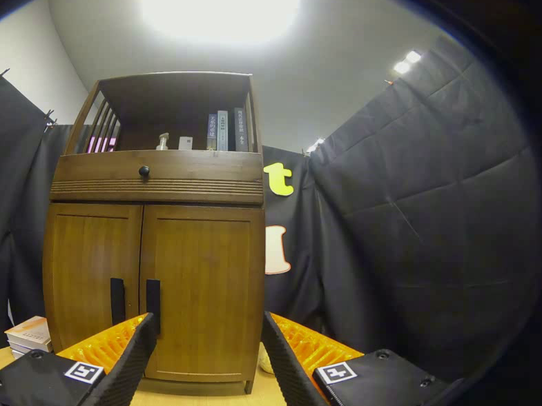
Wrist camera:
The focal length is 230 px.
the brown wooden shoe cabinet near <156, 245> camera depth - 42 cm
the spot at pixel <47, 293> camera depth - 28 cm
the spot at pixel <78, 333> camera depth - 29 cm
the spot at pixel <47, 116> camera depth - 78 cm
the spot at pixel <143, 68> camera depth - 139 cm
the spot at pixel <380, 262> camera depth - 87 cm
